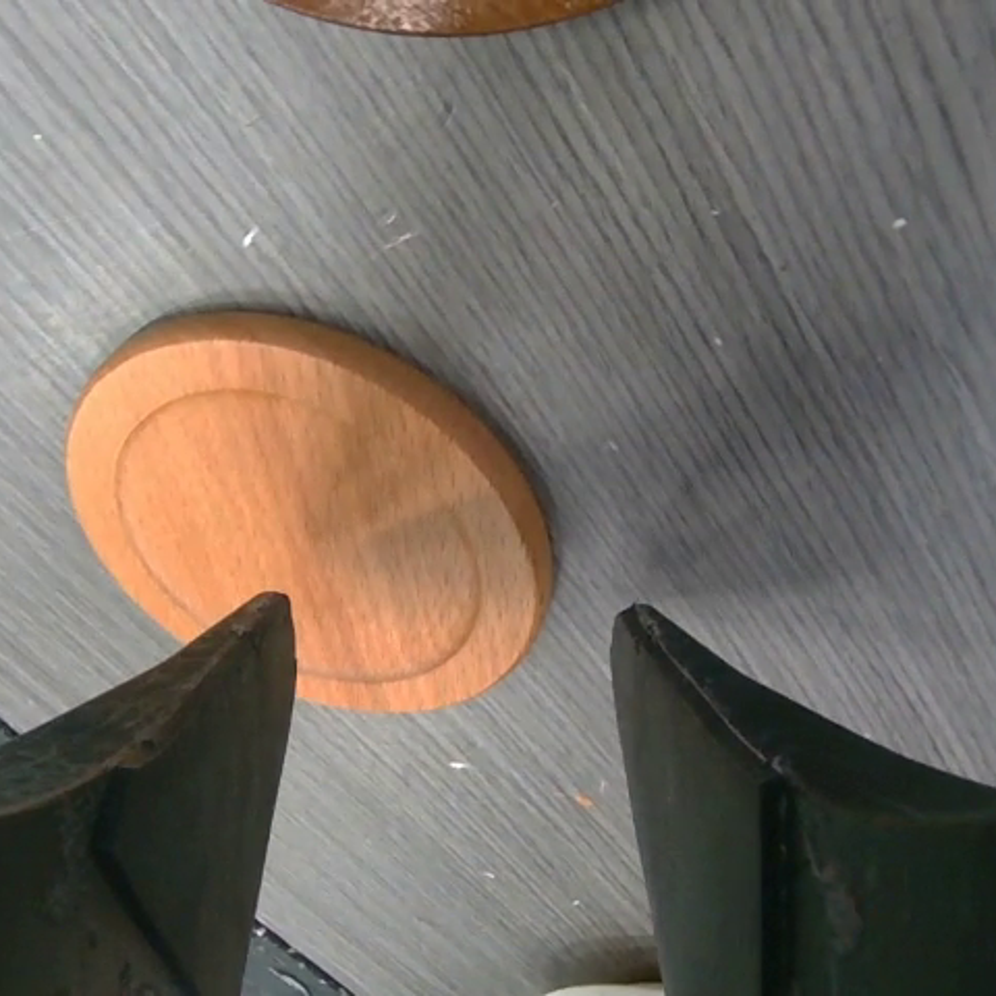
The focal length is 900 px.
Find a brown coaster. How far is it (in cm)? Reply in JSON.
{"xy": [287, 467], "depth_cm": 14.9}
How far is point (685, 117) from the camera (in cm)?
10.3
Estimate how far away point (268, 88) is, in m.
0.114
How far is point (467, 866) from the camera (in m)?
0.237
